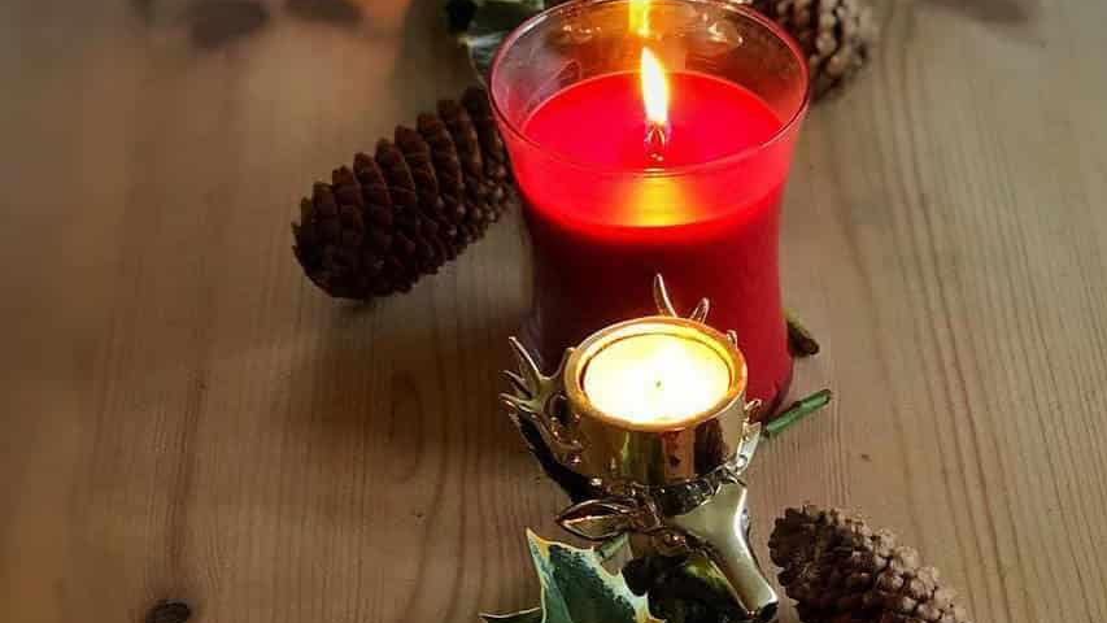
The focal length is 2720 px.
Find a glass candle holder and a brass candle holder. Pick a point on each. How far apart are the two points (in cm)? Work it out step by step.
Glass candle holder: pixel (654, 166), depth ≈ 78.5 cm
Brass candle holder: pixel (653, 454), depth ≈ 68.9 cm
Gap across the image ≈ 8.8 cm
Depth gap = 78.5 - 68.9 = 9.6 cm
Straight-line distance = √(gap across the image² + depth gap²) = √(8.8² + 9.6²) = 13.0 cm
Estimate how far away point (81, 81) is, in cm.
96.3
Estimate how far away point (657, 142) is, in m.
0.79
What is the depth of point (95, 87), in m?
0.96
